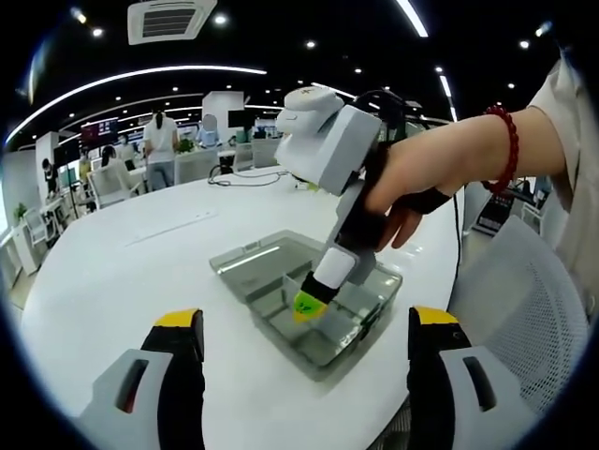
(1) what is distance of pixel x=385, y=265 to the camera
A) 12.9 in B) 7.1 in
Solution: A) 12.9 in
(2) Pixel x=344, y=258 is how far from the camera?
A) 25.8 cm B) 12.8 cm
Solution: B) 12.8 cm
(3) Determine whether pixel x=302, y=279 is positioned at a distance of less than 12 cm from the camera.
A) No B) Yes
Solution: A) No
